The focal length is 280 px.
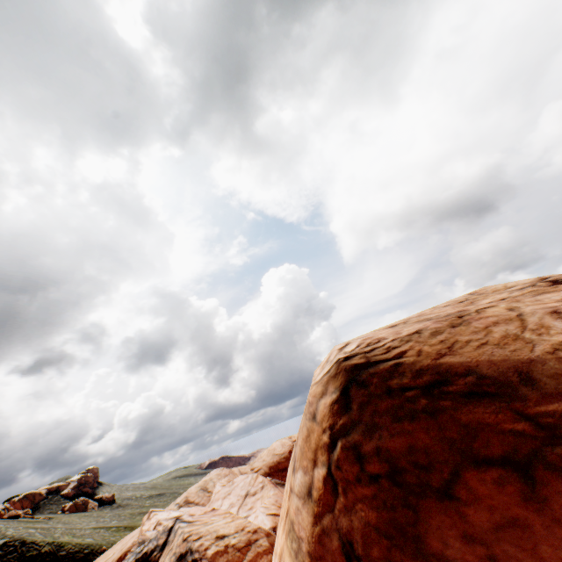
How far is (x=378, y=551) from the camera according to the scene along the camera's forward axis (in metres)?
3.68

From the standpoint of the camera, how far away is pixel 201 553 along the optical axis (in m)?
11.5

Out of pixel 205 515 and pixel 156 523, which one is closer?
pixel 205 515

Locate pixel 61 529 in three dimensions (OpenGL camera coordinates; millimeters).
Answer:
(-43471, -49024, -55531)

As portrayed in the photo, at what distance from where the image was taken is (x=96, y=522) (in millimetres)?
68250

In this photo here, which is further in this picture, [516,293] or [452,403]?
[516,293]

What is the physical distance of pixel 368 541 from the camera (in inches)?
150

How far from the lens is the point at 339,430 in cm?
447

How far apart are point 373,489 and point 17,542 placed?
46189 millimetres

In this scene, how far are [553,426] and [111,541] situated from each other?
4785 cm

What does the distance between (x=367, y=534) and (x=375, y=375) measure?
2.11 metres

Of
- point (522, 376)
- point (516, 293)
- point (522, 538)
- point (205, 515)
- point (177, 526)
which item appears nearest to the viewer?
point (522, 538)

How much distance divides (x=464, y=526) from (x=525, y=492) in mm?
788

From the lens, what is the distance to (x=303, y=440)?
5293 mm

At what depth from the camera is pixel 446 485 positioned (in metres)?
3.52

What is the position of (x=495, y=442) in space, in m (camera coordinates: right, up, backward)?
(2.67, -2.01, -3.50)

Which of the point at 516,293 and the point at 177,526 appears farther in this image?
the point at 177,526

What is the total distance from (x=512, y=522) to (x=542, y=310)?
13.9ft

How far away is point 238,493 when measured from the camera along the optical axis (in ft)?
61.6

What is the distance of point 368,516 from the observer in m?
3.85

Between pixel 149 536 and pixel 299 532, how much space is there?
16.0 meters

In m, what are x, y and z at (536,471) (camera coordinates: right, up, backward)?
(2.91, -2.16, -3.19)

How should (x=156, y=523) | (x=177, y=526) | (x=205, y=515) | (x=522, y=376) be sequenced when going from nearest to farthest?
1. (x=522, y=376)
2. (x=177, y=526)
3. (x=205, y=515)
4. (x=156, y=523)
